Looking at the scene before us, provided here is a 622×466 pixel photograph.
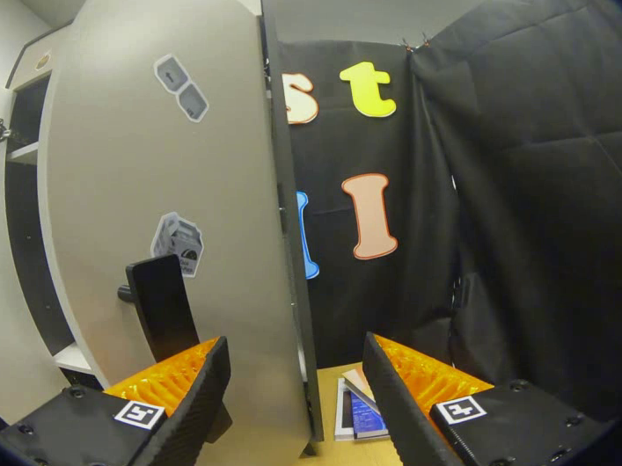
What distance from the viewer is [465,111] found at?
73.9cm

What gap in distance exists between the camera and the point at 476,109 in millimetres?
688

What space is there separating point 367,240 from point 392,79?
74.8 cm

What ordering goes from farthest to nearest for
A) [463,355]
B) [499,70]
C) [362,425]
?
[463,355] > [499,70] > [362,425]

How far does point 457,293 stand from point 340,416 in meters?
0.643

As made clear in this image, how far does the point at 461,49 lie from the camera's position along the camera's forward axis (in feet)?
2.186

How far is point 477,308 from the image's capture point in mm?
829

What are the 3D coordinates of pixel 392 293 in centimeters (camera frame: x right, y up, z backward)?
(29.0, -24.2, -93.8)

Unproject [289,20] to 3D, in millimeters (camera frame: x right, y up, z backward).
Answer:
(-70, 1050, -882)

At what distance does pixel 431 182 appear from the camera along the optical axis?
952 mm

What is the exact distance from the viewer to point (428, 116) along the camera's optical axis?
0.948 metres

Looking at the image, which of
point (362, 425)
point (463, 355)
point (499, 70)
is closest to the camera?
point (362, 425)

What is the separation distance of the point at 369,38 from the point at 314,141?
0.701 metres

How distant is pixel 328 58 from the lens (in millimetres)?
892

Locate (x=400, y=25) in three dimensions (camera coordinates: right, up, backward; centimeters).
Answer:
(46.4, 112.8, -93.8)

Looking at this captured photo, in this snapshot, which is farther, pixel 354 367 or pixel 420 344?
pixel 420 344

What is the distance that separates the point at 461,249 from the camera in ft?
2.996

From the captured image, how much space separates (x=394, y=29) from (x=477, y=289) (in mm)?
1329

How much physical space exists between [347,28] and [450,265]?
1.209 meters

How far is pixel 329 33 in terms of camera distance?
0.913 m

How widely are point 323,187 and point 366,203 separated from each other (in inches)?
5.92

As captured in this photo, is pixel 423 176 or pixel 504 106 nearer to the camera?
pixel 504 106
